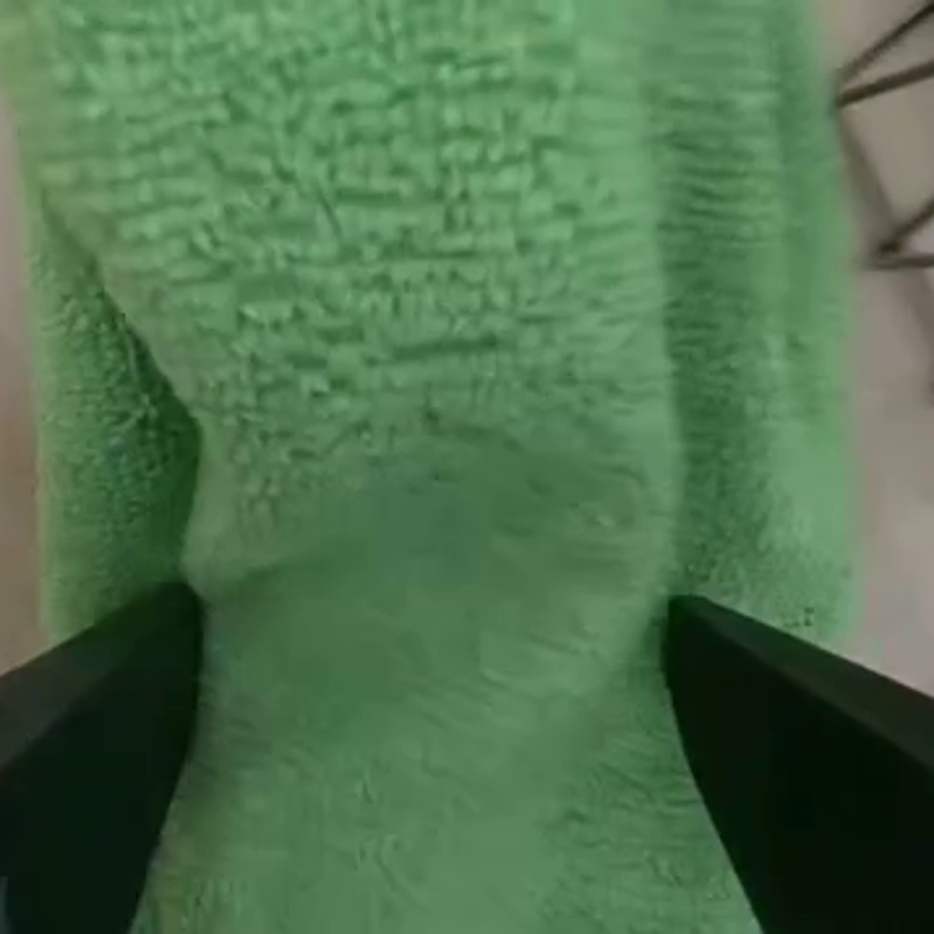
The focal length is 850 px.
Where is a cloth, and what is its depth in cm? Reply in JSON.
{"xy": [431, 588], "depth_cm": 10.0}
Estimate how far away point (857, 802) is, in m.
0.071
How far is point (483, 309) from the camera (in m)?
0.087
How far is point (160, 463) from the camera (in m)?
0.098
